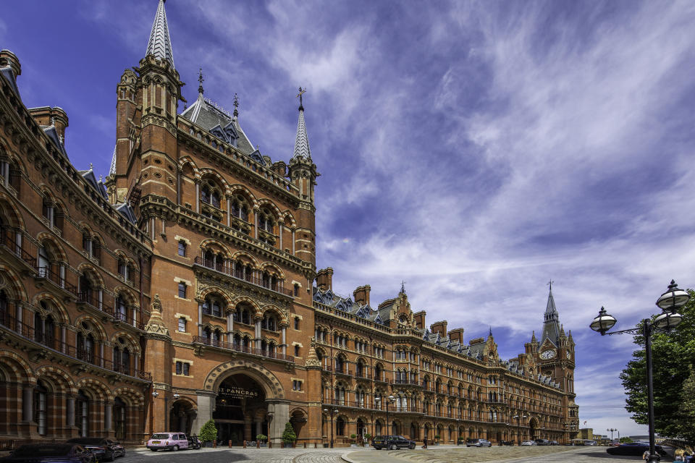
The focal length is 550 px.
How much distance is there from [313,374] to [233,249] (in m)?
14.0

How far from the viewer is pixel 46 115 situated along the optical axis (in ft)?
123

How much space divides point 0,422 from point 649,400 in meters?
23.8

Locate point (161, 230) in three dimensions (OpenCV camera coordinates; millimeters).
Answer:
(-14070, -82, 41750)

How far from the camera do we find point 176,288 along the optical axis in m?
41.8

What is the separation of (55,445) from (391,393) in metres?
55.6

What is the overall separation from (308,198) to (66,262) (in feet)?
102

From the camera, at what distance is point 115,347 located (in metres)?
34.7

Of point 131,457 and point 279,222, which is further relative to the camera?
point 279,222

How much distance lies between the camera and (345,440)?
193 feet

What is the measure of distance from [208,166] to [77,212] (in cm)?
1759

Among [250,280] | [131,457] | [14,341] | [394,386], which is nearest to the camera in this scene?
[14,341]

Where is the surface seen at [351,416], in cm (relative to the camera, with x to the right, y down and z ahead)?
(44, 2053, 6141)

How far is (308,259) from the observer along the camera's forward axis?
55219mm

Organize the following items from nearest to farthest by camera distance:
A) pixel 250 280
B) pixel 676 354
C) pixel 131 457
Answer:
pixel 131 457 → pixel 676 354 → pixel 250 280

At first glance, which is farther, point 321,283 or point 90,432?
point 321,283

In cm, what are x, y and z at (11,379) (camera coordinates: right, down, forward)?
(-1430, 629, 2352)

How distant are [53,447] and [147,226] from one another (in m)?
27.2

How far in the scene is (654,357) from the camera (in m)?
40.1

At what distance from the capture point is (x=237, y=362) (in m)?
45.1

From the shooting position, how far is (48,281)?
2619cm

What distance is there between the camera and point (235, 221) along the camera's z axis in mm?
49688

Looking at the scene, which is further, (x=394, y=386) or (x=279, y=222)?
(x=394, y=386)
